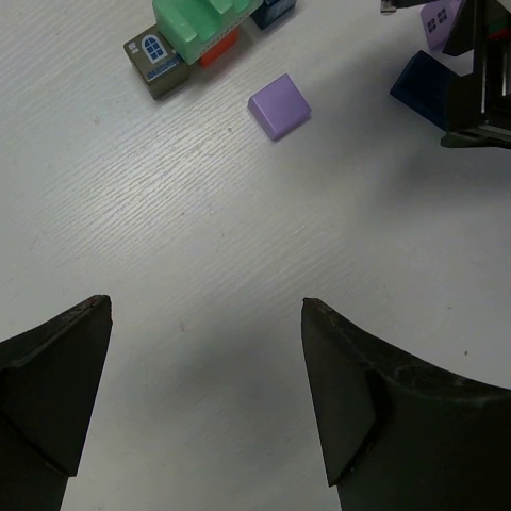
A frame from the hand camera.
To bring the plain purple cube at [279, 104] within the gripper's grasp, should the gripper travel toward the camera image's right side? yes
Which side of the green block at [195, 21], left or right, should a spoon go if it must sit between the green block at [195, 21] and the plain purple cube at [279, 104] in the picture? right
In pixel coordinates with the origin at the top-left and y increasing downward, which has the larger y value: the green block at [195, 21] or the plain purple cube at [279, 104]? the plain purple cube
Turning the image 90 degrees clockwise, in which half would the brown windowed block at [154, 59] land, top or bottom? top
